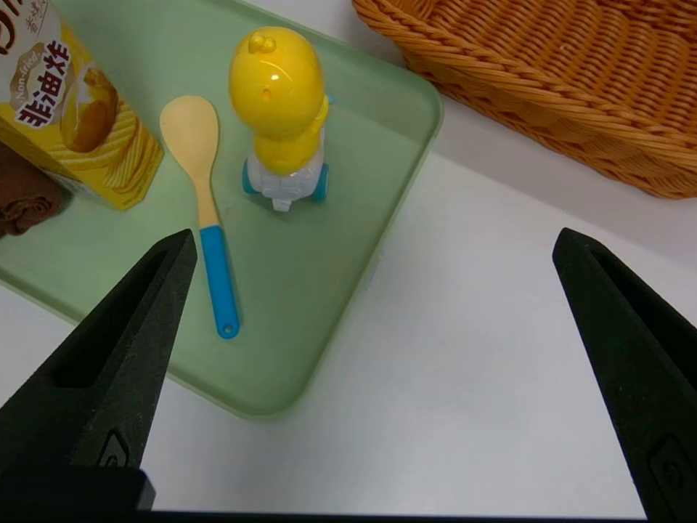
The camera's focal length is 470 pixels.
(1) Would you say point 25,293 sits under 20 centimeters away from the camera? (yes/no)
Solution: No
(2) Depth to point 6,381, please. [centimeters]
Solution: Somewhere near 29.7 centimeters.
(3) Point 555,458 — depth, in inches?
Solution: Somewhere near 11.4 inches.
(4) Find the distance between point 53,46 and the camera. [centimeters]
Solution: I'd estimate 21.5 centimeters.
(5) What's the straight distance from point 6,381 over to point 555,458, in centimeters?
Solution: The distance is about 35.3 centimeters.
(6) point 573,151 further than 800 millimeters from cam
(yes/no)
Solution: No
